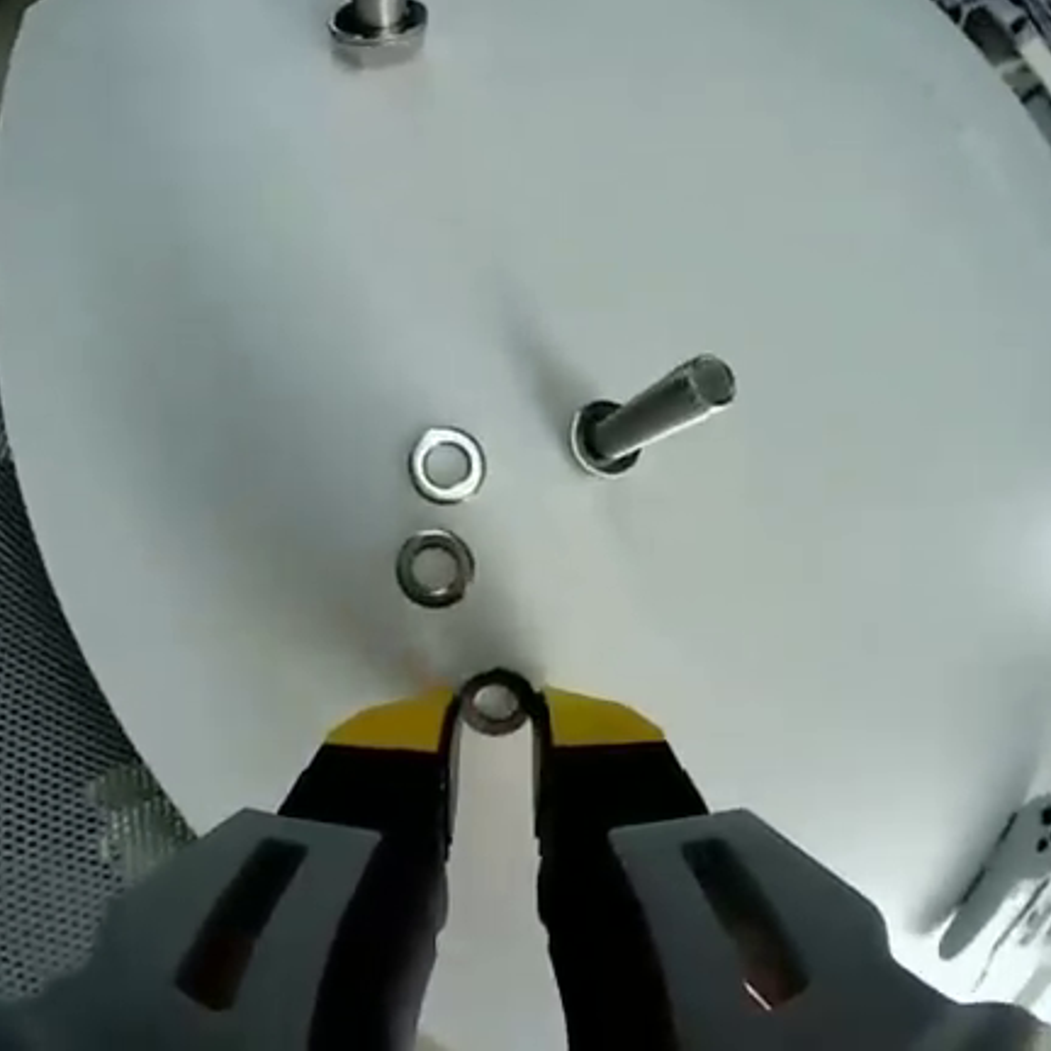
Guess how far the small washer at (441, 436) is from the lens. Tell me briefly.

Looking through the camera, the small washer at (441, 436) is about 13.3 cm away.

How about the small washer at (441, 436), does it exceed 3 cm across? Return a boolean.

false

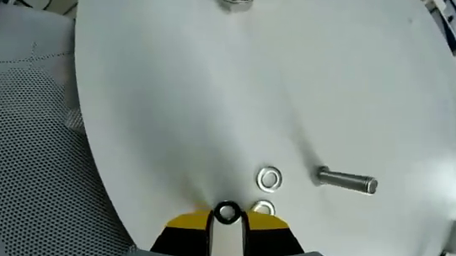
Guess how far the small washer at (265, 171) is from the lens. Tell me briefly.

Looking through the camera, the small washer at (265, 171) is about 12.8 cm away.

